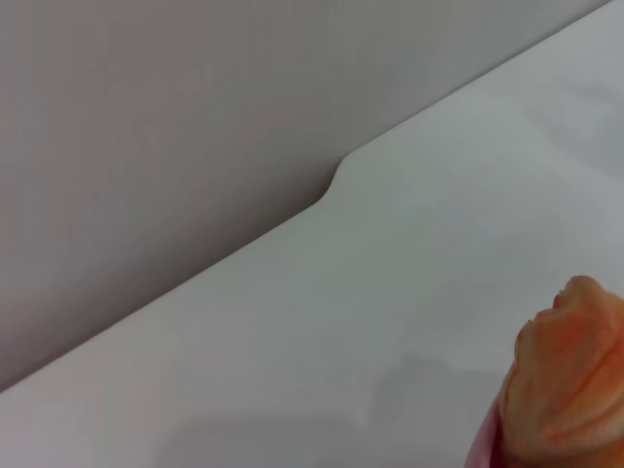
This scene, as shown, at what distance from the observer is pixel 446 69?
47.1cm

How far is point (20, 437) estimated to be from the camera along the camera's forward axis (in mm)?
312

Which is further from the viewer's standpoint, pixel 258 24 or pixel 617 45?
pixel 617 45

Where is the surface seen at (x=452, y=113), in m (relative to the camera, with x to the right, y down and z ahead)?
(0.119, -0.099, 0.480)

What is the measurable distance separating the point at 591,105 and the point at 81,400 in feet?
1.407

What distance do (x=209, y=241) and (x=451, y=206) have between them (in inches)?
6.65

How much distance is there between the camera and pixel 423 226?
399 mm

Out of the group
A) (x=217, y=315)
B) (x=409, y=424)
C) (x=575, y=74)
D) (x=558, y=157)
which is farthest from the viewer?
(x=575, y=74)

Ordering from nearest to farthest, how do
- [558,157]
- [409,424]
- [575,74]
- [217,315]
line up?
[409,424]
[217,315]
[558,157]
[575,74]

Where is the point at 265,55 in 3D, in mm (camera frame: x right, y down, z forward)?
(-23, -103, 339)

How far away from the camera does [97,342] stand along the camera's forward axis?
34.9 cm

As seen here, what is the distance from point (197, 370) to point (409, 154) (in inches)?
8.94

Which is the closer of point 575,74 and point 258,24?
point 258,24

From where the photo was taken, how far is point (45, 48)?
257mm

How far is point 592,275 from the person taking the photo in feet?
1.200

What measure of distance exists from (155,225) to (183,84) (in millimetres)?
93

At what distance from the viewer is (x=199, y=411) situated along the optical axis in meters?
0.318

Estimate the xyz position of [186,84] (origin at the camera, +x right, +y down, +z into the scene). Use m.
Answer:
(-0.063, -0.081, 0.316)

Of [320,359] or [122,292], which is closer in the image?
[320,359]

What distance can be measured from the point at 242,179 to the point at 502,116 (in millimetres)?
223

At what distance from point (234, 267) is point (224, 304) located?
29mm

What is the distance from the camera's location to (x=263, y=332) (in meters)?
0.349

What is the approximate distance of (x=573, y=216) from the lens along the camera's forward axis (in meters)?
0.399
